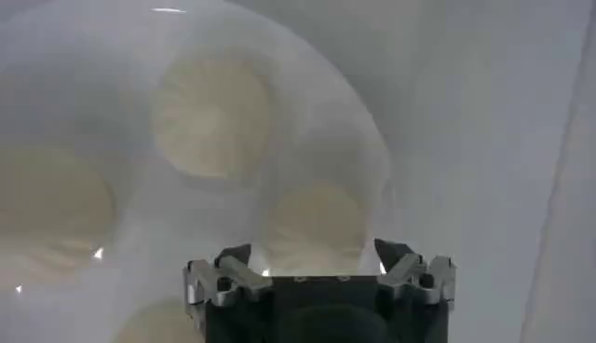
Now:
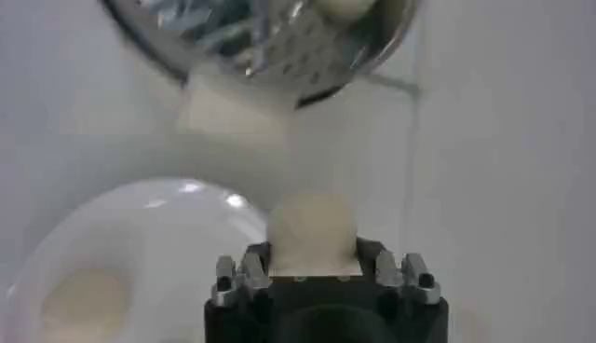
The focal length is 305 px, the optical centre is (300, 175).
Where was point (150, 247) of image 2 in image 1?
[155, 144]
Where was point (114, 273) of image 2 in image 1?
[86, 179]
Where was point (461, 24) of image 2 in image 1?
out of view
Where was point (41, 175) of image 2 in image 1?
out of view
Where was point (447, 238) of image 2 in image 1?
out of view
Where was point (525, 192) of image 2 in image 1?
out of view
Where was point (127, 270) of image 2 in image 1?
[110, 178]
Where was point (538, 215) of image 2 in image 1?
out of view
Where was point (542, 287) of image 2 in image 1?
out of view
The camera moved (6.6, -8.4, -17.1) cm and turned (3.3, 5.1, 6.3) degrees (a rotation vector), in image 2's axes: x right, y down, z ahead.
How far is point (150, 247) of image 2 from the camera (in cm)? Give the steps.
Same point in image 1: (155, 144)
Lens distortion: small
Without the rotation = (155, 144) rotated by (-3.3, -5.1, -6.3) degrees = (119, 179)
Parallax in y = 179 - 247 = -68 px
Pixels from centre = 179 - 175 = 4 px
Depth = (focal length · move down - pixels from centre · move ahead) / parallax = (305 · (-8.4) - 4 · (-17.1)) / (-68) = (-2562 - (-68.4)) / (-68) = -2493.6 / (-68) = 36.7 cm
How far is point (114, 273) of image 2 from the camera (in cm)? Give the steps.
Same point in image 1: (86, 179)
Lens distortion: small
Without the rotation = (86, 179) rotated by (-3.3, -5.1, -6.3) degrees = (44, 224)
Parallax in x = 44 - 114 = -70 px
Pixels from centre = 44 - 300 = -256 px
Depth = (focal length · move right - pixels from centre · move ahead) / parallax = (305 · 6.6 - (-256) · (-17.1)) / (-70) = (2013 - 4377.6) / (-70) = -2364.6 / (-70) = 33.8 cm
